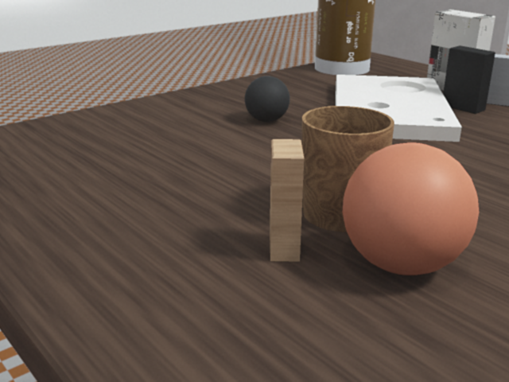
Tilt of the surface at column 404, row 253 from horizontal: 77 degrees
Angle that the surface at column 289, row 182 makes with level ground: 90 degrees
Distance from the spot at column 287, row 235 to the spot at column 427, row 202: 3 inches
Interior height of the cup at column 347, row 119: 2 inches
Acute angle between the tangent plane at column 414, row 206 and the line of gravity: 27 degrees
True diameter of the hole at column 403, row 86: 2 inches
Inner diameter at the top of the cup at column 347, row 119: 2 inches
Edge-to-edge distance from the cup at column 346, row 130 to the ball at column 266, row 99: 5 inches
